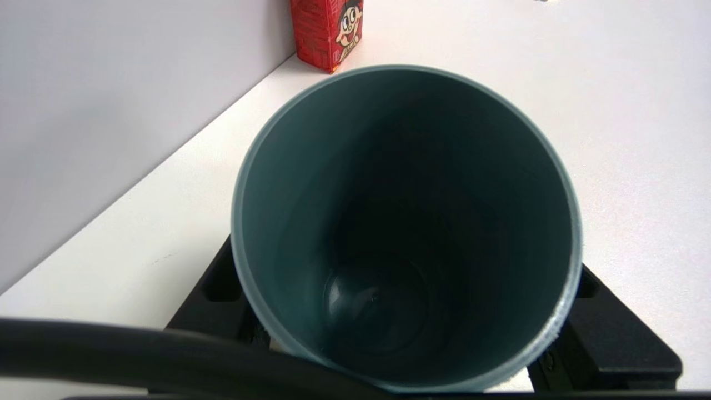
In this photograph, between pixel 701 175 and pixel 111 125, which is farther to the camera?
pixel 701 175

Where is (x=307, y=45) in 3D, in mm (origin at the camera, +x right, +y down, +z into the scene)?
(-34, -118, 276)

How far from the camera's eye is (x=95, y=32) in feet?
0.564

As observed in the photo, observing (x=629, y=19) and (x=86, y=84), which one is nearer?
(x=86, y=84)

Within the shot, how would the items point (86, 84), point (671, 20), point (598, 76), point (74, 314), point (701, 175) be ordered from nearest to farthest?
point (86, 84), point (74, 314), point (701, 175), point (598, 76), point (671, 20)

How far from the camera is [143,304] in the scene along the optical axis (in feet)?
0.682

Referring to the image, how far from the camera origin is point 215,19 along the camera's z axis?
21.9 centimetres

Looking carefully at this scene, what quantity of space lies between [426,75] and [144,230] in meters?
0.212

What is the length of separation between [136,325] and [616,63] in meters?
0.393

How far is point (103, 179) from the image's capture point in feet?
0.729

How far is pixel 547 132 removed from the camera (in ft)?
0.848

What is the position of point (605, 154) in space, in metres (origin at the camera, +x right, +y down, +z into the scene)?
(0.179, -0.030, 0.250)

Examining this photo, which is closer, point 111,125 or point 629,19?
point 111,125

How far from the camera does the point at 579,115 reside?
265 mm

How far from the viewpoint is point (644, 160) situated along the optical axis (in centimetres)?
24.8

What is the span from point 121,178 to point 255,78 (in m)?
0.119

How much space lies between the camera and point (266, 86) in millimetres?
282

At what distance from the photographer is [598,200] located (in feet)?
0.768

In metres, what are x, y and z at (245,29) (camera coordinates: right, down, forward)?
(-0.072, -0.114, 0.241)

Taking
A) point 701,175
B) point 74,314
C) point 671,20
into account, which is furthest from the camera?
point 671,20

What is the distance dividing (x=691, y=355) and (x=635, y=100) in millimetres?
181

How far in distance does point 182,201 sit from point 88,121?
7.0 cm

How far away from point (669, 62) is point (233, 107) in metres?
0.351
